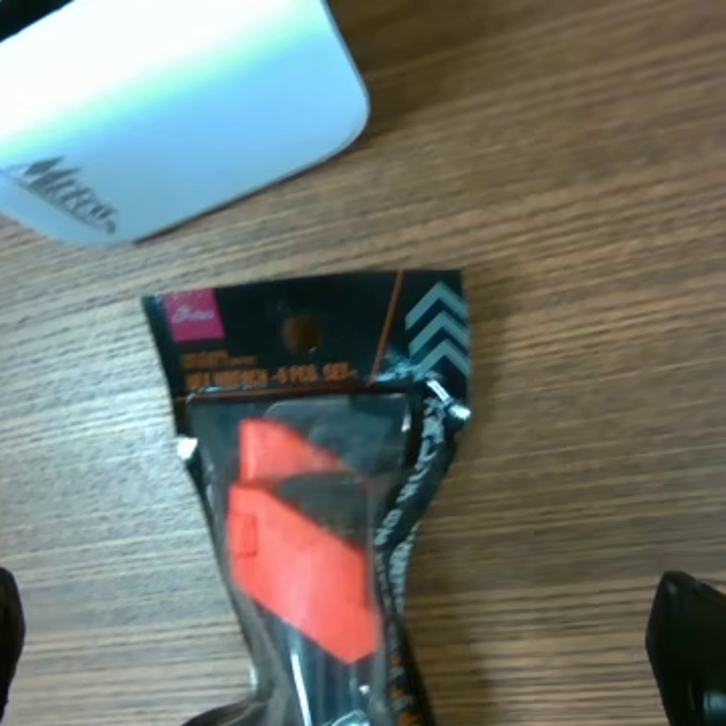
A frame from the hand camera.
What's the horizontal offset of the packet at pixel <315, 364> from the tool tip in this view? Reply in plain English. Probably 0.5cm left.
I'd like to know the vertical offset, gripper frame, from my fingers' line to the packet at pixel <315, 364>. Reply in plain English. Offset is 0.3cm up.
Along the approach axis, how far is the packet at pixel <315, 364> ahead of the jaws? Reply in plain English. That'd be 7.5cm.
